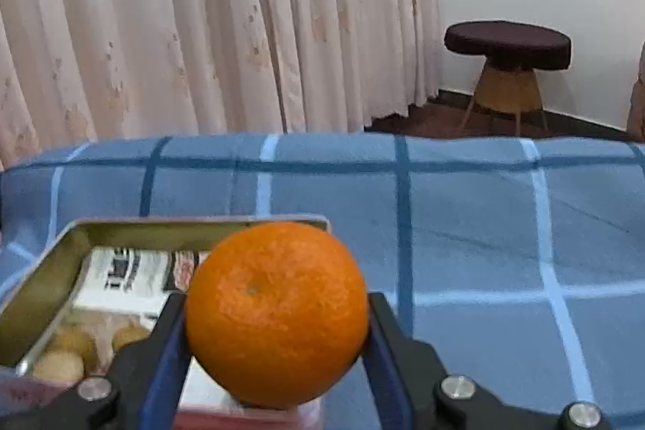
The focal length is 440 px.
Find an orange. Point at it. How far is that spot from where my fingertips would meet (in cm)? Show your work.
Where the fingertips would meet: at (276, 315), depth ≈ 12.9 cm
Orange: at (276, 303), depth ≈ 9.3 cm
Ahead = object depth − fingertip depth = 9.3 − 12.9 = -3.6 cm
Right of the fingertips ≈ 0.0 cm
Down from the fingertips ≈ -1.3 cm
Straight-line distance = √(ahead² + right² + down²) = √((-3.6)² + 0.0² + (-1.3)²) = 3.8 cm
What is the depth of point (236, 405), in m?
0.216
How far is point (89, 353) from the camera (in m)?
0.242
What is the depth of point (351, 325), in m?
0.094
